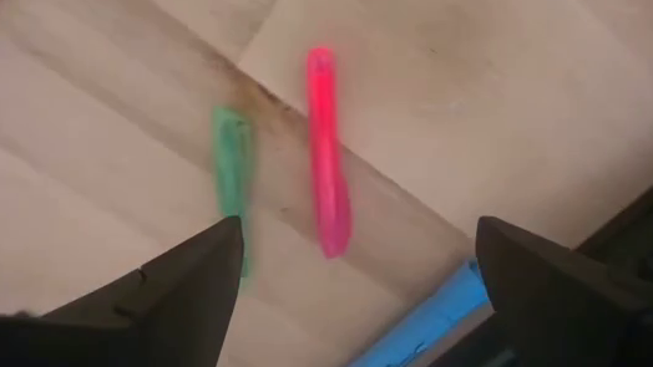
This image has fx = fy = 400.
(1) Distance between end-effector fingertips and the red marker located at (327, 154)? A rough figure will do. Reply in plain English.
Solution: I estimate 57 millimeters.
(2) Distance between end-effector fingertips and the light blue marker located at (409, 325)? A rough figure will do. Reply in plain English.
Solution: I estimate 102 millimeters.
(3) Distance between end-effector fingertips and the green marker located at (232, 181)? A rough figure will do. Reply in plain English.
Solution: I estimate 78 millimeters.
